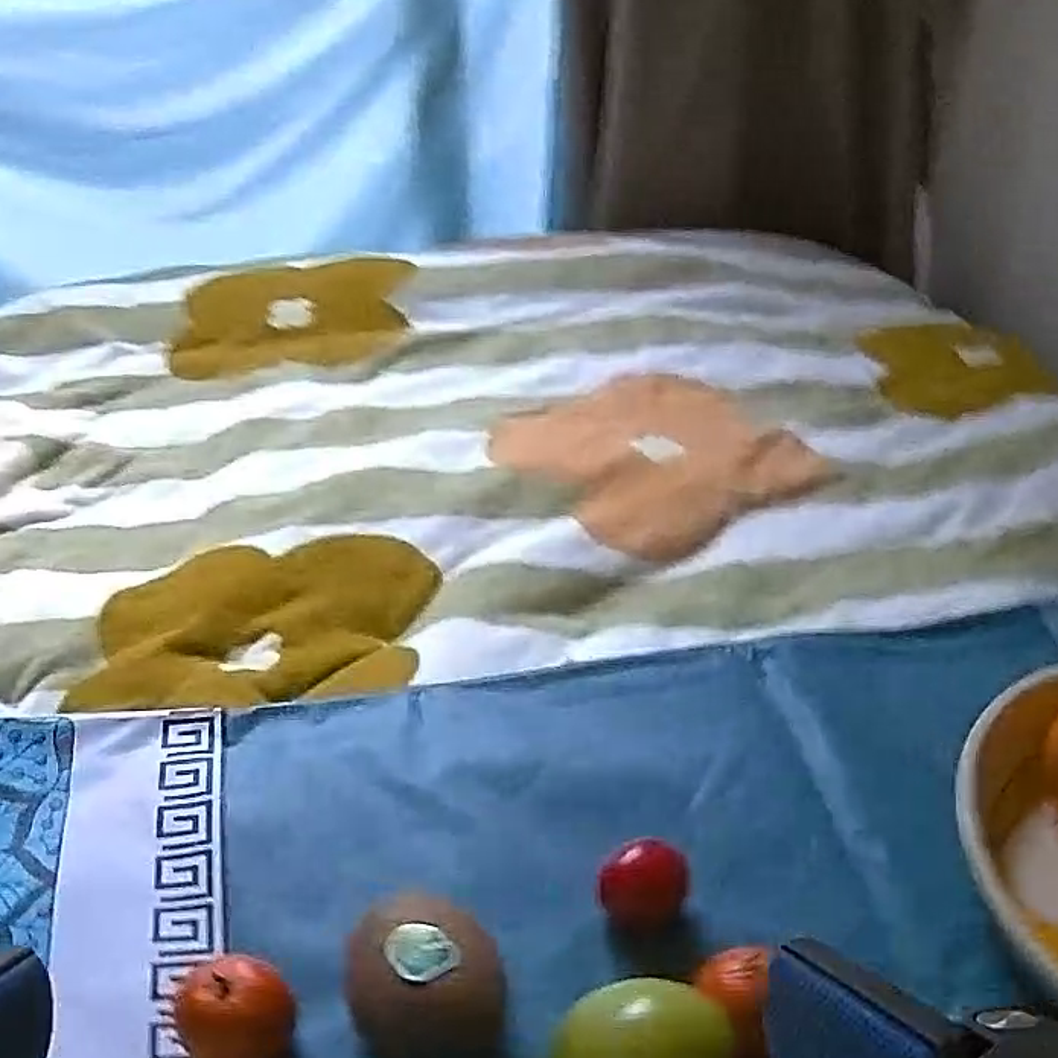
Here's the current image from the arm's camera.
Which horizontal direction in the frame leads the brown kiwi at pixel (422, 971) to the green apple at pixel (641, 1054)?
right

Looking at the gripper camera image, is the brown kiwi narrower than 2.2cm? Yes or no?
No.

